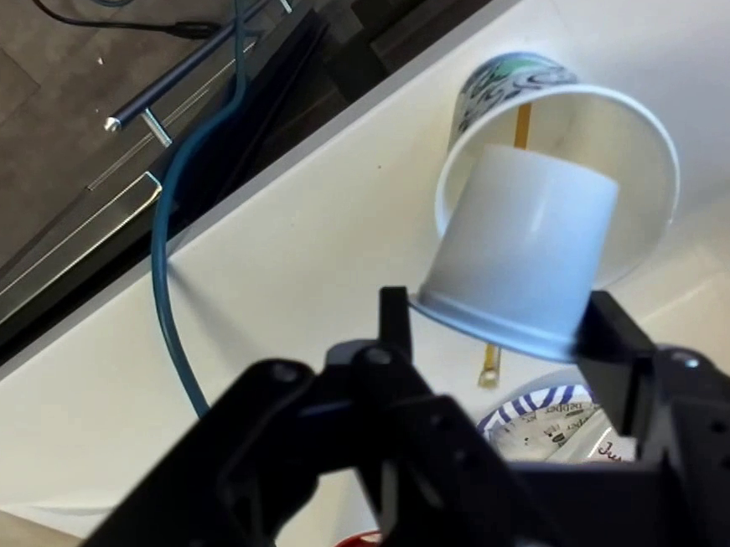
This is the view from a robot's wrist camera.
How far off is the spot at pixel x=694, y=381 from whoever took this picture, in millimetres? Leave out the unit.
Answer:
115
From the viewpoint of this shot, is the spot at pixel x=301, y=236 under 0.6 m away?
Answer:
yes
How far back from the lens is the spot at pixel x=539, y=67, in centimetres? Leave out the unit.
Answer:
25.2
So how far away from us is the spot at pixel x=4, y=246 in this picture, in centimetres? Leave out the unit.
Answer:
135.9
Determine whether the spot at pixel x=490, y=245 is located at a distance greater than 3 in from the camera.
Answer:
yes
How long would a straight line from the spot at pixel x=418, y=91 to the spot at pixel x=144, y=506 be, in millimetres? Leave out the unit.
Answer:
273
